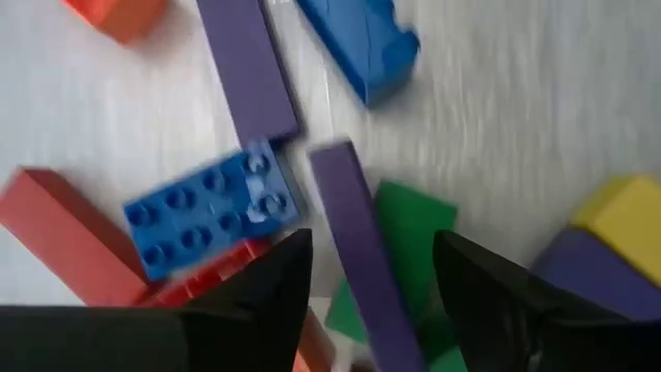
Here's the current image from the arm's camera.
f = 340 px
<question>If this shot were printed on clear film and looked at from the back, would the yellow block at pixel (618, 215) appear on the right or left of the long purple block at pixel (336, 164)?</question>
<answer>left</answer>
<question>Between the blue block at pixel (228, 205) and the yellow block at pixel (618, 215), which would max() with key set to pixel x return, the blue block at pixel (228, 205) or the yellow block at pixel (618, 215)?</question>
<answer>the yellow block</answer>
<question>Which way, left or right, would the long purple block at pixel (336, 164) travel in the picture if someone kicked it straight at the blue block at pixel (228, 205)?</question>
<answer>left</answer>
